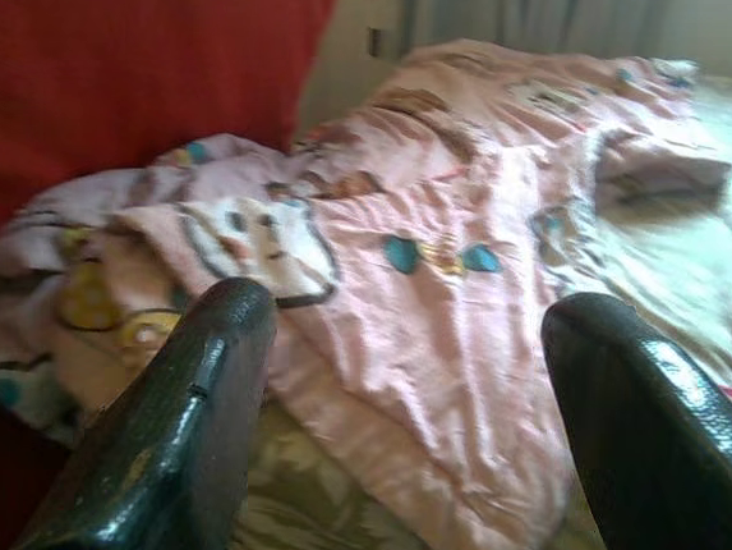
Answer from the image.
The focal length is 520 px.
Need the farther of pixel [359, 160] and pixel [535, 479] from the camera.
Answer:
I think pixel [359, 160].
Tell me if pixel [87, 448] is beyond 11 centimeters from the camera. True or false?
Answer:
false
Give me the range from the camera to pixel [718, 299]. (in cm)
Answer:
About 60.2 centimeters from the camera.
Looking from the camera, how much further away is pixel [404, 137] than pixel [460, 340] in cm?
Answer:
Pixel [404, 137] sits 41.9 centimeters further back.
Depth to pixel [470, 137], please. (in cm)
Answer:
Around 87.3 centimeters.
Tell me how far it is between pixel [535, 479] and pixel [718, 299]. (in cm)
Answer:
About 37.6 centimeters apart.
